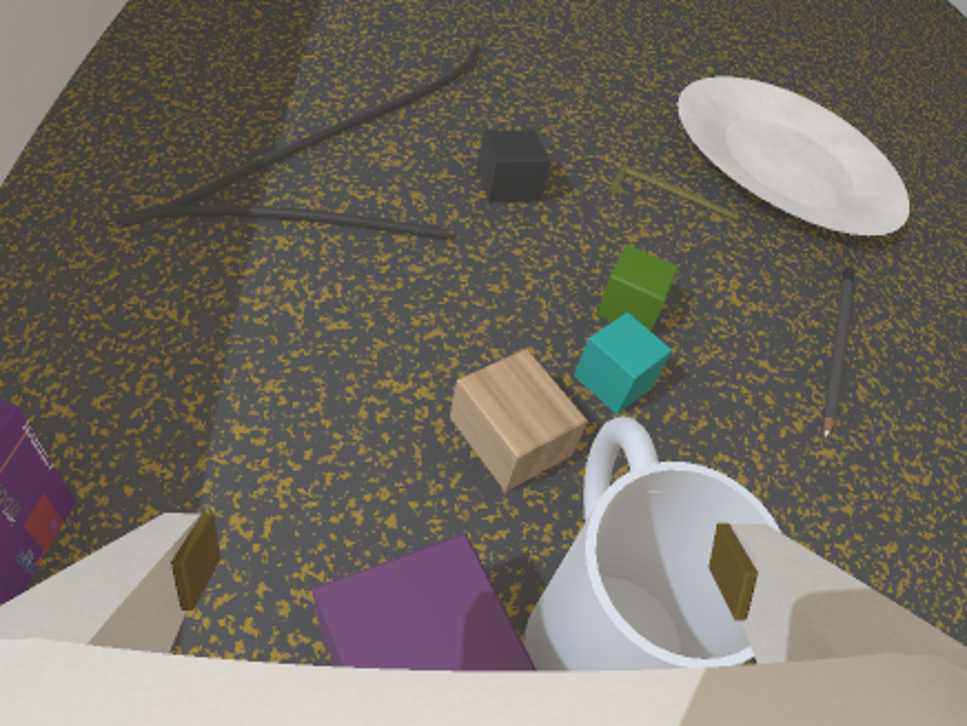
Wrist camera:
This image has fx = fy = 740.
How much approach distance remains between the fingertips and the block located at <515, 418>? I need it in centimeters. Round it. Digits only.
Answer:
16
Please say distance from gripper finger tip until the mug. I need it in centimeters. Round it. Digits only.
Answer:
17
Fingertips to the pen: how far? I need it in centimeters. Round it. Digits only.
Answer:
33
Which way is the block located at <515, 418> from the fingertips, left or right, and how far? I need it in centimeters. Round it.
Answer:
right 2
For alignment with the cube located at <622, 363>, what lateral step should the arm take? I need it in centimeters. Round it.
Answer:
right 7
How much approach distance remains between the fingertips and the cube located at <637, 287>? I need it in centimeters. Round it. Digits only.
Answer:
24
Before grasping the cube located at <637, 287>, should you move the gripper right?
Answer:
Yep
